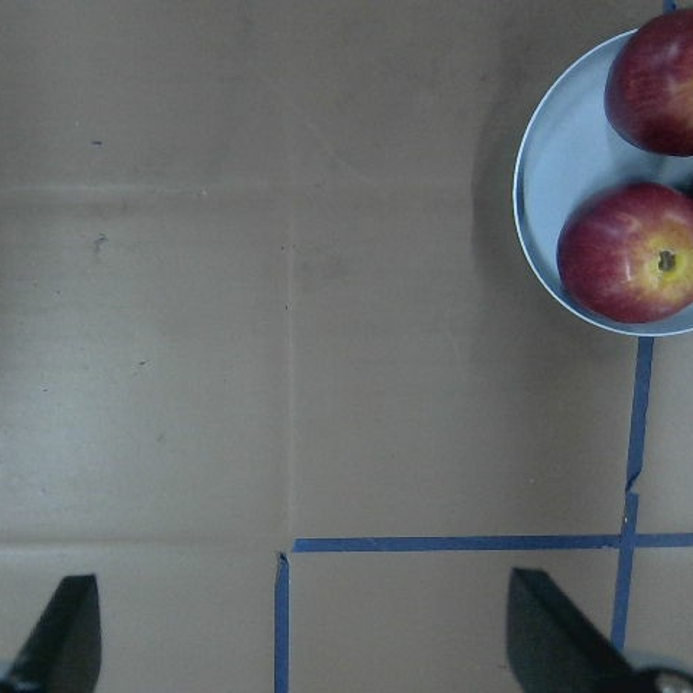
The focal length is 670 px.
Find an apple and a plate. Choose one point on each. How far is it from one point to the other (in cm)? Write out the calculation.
Apple: pixel (633, 246), depth ≈ 35.7 cm
Plate: pixel (572, 158), depth ≈ 41.0 cm
Gap across the image ≈ 6.3 cm
Depth gap = 41.0 - 35.7 = 5.3 cm
Straight-line distance = √(gap across the image² + depth gap²) = √(6.3² + 5.3²) = 8.2 cm
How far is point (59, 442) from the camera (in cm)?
44.5
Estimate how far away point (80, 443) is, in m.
0.445
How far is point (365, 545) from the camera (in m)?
0.456
